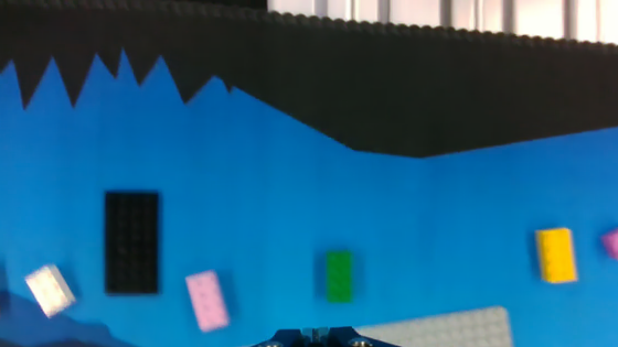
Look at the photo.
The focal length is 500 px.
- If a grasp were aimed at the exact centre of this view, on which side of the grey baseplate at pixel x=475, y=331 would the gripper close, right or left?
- Left.
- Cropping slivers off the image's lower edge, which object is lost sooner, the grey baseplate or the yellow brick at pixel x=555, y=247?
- The grey baseplate.
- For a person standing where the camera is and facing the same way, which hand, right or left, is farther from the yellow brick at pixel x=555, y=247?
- Left.
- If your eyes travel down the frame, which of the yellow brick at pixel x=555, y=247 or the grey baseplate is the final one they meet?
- The grey baseplate.
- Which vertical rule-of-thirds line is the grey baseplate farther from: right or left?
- Left.
